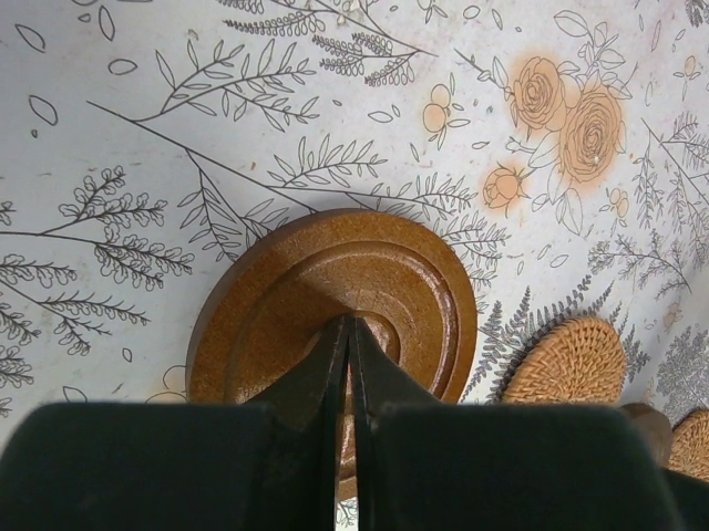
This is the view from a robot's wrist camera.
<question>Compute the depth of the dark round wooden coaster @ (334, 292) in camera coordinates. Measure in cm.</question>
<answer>13.8 centimeters</answer>
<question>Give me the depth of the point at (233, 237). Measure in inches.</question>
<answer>5.1 inches</answer>
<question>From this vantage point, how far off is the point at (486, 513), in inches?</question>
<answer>1.1 inches</answer>
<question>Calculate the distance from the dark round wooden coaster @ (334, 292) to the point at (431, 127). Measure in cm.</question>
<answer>6.8 centimeters</answer>
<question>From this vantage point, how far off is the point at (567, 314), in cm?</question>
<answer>21.8 centimeters</answer>
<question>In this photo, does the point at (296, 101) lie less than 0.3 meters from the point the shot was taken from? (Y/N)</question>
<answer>Y</answer>
